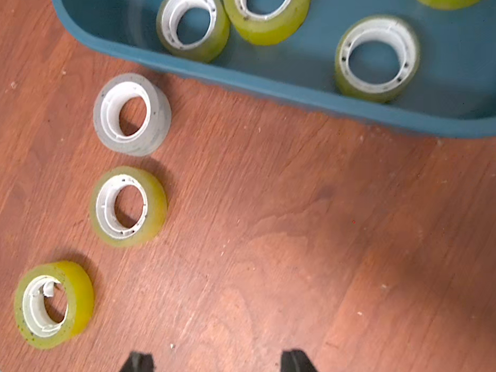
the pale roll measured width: 0.05 metres
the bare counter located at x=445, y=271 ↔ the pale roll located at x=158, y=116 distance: 0.18 metres
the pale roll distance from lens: 0.22 metres
